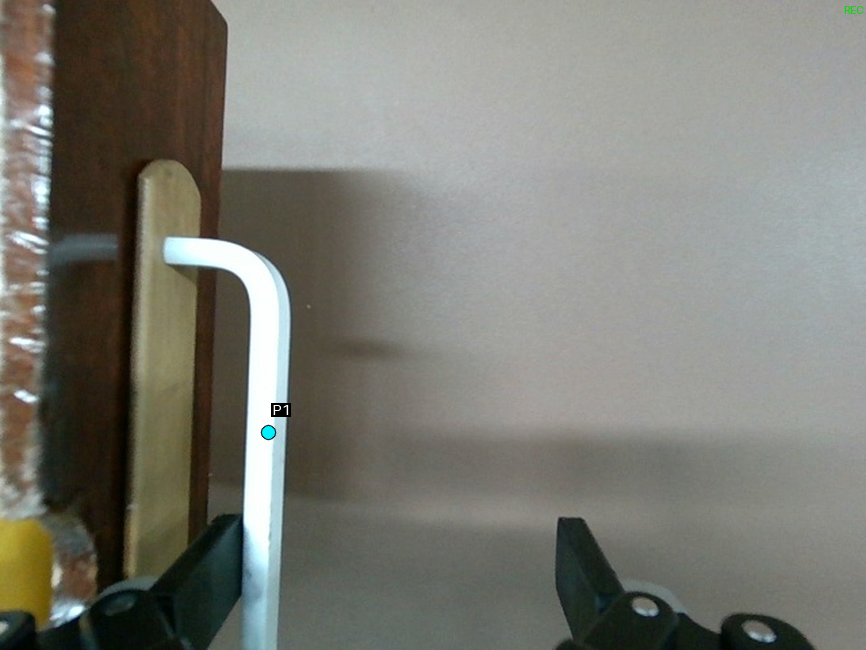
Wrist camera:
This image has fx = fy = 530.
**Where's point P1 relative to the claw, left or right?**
left

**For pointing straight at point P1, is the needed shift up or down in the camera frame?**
up

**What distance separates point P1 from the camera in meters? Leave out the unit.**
0.139

